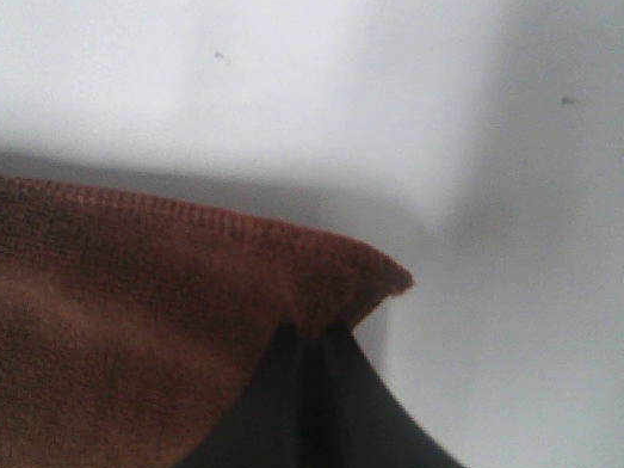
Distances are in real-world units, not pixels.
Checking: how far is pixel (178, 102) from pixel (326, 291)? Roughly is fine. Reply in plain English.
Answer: 6 cm
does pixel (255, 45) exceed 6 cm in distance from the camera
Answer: yes
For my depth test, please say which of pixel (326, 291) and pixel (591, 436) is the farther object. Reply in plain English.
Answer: pixel (591, 436)
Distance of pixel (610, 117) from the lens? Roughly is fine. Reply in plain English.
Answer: Its depth is about 15 cm.
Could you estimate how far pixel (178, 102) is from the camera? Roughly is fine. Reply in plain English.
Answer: Somewhere near 15 cm.
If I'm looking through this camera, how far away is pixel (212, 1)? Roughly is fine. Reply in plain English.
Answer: Its depth is about 14 cm.
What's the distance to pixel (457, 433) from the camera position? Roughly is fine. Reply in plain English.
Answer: Pixel (457, 433) sits about 16 cm away.
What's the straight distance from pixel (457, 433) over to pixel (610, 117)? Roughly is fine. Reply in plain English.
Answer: Estimated: 9 cm.
